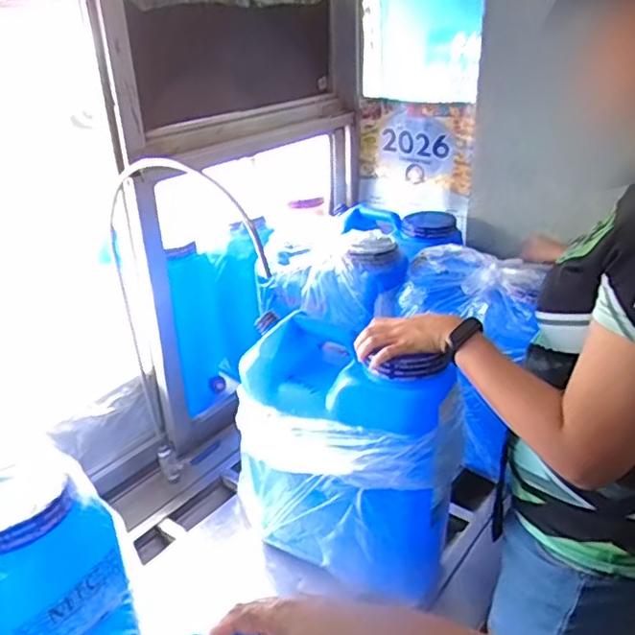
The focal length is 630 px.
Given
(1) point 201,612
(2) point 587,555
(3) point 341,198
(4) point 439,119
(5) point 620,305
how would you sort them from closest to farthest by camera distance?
1. (5) point 620,305
2. (2) point 587,555
3. (1) point 201,612
4. (4) point 439,119
5. (3) point 341,198

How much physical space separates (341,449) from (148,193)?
0.601 m

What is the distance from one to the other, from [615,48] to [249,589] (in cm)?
109.2

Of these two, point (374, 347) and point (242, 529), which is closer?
point (374, 347)

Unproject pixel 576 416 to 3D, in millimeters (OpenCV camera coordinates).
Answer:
(286, 109, 692)

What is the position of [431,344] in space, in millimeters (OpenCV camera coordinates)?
(156, 38, 866)

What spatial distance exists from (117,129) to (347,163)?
747 millimetres

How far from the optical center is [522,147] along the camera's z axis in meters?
1.262

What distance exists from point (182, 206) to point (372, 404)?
0.842 meters

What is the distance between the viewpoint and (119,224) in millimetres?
1173

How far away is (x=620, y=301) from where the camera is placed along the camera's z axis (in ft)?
2.026

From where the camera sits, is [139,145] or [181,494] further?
[181,494]

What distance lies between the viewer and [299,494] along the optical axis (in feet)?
3.341

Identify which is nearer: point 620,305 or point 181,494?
point 620,305

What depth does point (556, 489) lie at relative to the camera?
81.3cm

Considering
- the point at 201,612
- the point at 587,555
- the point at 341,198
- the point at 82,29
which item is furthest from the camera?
the point at 341,198

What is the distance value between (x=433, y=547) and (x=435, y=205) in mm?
923

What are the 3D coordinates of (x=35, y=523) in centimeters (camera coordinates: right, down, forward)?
(-27.7, 20.2, 61.9)

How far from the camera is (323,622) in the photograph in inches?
17.70

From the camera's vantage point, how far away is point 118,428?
4.265 feet

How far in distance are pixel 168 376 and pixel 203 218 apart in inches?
16.11

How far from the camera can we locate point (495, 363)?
80.9 cm

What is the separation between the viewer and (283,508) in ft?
3.503
